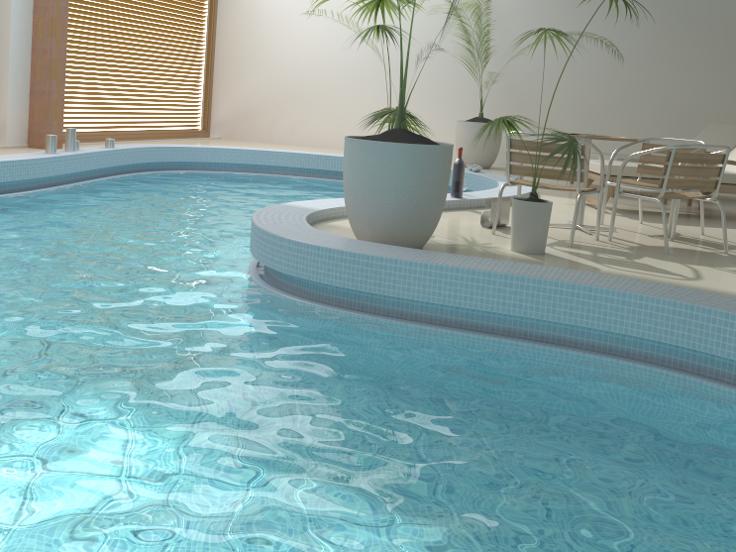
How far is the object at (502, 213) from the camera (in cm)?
653.0
